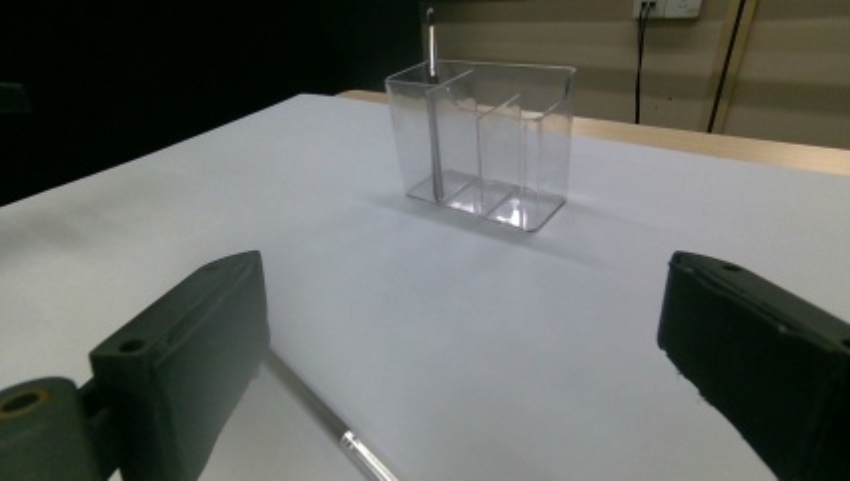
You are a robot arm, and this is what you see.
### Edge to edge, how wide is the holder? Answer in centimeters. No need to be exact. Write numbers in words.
thirteen centimetres

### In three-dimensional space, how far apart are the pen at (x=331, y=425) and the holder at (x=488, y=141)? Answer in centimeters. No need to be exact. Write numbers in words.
twenty centimetres

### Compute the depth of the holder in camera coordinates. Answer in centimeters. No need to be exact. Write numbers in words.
twenty-nine centimetres

